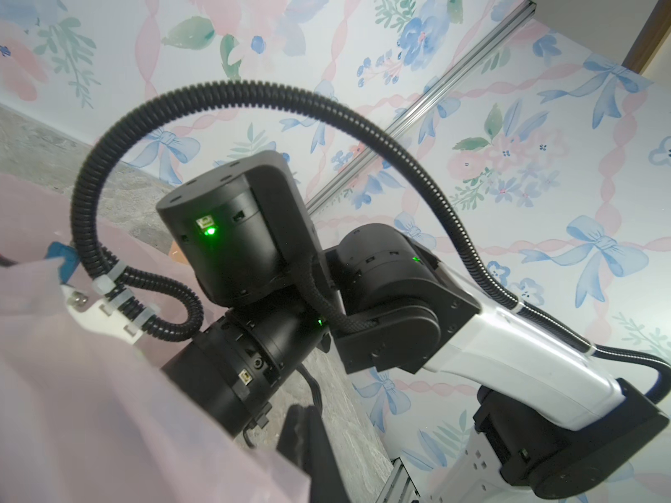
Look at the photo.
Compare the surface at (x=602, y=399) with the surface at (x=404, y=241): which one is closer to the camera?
the surface at (x=404, y=241)
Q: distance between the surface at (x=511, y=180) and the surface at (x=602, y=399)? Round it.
64 centimetres
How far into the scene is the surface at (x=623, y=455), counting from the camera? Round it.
26 centimetres
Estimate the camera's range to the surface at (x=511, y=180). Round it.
78 centimetres
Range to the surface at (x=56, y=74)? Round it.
39 centimetres
